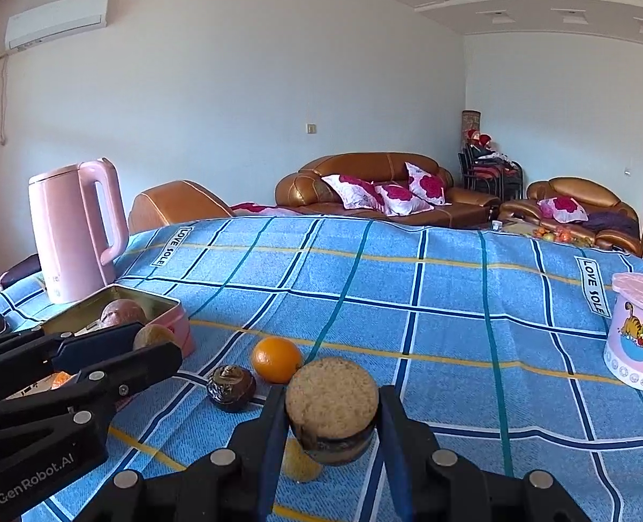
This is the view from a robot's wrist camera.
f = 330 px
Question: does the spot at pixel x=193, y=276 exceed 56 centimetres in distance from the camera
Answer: Nope

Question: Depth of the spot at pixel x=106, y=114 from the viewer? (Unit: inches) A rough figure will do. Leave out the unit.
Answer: 70

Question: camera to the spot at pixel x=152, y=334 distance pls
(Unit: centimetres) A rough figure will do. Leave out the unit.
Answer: 15

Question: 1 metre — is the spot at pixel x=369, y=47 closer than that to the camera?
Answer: Nope

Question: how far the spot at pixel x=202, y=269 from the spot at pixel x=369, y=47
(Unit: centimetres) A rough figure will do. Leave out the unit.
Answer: 339

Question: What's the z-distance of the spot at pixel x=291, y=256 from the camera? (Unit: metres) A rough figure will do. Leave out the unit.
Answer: 0.43

